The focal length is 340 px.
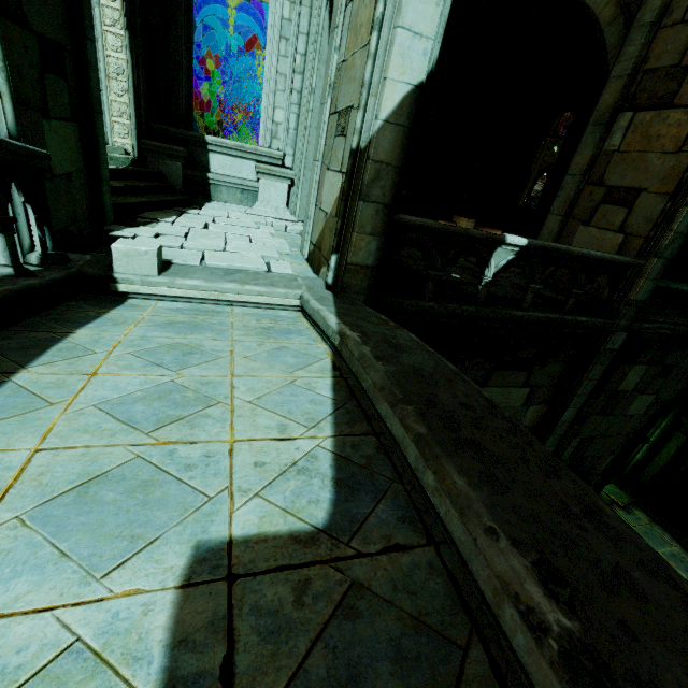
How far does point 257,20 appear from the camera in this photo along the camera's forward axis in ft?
45.6

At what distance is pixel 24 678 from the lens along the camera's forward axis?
0.99 meters

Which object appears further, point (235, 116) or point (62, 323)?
point (235, 116)

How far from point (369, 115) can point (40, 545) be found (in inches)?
185

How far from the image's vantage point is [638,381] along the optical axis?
334 inches

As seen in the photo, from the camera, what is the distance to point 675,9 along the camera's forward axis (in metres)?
6.10

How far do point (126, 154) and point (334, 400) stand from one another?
855 cm

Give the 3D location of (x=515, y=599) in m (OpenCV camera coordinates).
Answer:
(0.58, 0.87, 1.17)

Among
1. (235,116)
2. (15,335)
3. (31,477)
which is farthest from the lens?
(235,116)

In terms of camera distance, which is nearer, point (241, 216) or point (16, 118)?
point (16, 118)

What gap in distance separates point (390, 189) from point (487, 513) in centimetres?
404

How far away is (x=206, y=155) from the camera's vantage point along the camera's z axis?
341 inches

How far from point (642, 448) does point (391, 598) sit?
15.7 m

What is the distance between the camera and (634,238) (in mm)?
6547

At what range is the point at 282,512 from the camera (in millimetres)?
1621

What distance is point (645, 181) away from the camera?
253 inches

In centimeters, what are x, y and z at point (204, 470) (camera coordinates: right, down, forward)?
(-71, 65, 176)

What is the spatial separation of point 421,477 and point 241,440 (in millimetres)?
1033

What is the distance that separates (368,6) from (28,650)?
6010 mm

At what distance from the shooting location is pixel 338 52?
525 cm

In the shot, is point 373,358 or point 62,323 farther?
point 62,323

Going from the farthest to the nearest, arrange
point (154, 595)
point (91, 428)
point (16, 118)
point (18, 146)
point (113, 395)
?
1. point (16, 118)
2. point (18, 146)
3. point (113, 395)
4. point (91, 428)
5. point (154, 595)

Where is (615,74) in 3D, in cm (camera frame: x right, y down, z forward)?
(548, -544, 695)
